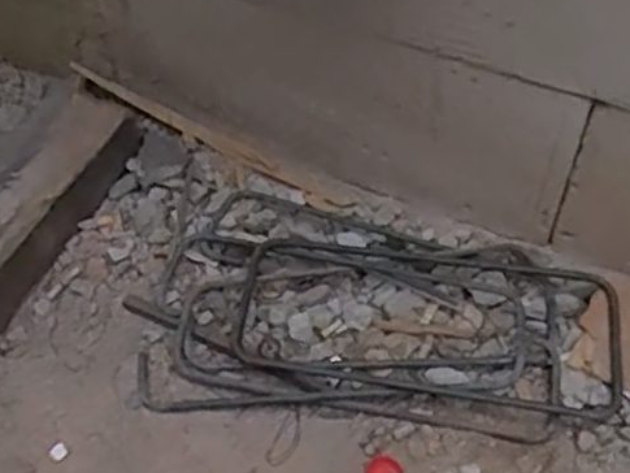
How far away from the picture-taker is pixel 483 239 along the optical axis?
89.2 centimetres

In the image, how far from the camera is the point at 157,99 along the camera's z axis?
0.982m

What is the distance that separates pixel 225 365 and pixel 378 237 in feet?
0.739

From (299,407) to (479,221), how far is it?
0.281 meters

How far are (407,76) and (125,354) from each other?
376mm

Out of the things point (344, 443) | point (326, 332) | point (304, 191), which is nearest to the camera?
point (344, 443)

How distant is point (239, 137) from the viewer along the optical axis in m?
0.972

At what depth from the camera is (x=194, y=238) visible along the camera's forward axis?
878 mm

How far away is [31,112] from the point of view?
98.1cm

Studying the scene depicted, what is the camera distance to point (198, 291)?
83.3 cm

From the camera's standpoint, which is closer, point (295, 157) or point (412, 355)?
point (412, 355)

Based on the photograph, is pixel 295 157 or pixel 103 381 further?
pixel 295 157

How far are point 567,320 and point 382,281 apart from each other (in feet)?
0.595

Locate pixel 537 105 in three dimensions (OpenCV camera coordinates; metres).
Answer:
(0.200, -0.118, 0.770)

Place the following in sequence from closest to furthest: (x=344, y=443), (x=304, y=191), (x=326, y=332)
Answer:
1. (x=344, y=443)
2. (x=326, y=332)
3. (x=304, y=191)

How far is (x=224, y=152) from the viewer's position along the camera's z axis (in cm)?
98.8

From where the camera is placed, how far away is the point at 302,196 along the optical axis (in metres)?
0.932

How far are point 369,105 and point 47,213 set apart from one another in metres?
0.342

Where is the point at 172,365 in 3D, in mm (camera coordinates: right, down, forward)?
(-135, 122, 795)

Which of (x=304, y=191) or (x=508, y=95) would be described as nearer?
(x=508, y=95)

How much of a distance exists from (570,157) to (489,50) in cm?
12.9

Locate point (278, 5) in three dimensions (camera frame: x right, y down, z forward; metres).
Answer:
(-0.037, -0.231, 0.853)

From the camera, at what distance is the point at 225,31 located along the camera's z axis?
2.959 feet
